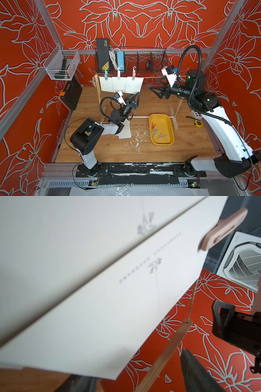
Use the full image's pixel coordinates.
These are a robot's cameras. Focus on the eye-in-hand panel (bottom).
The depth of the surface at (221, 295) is 657 mm.
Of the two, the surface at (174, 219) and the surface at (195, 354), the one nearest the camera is the surface at (174, 219).
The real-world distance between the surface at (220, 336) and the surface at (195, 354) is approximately 475 mm.
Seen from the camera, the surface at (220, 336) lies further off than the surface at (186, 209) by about 144 mm.
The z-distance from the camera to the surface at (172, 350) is 338 mm.
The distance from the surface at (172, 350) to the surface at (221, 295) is 566 mm.
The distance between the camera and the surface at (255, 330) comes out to 183 mm.
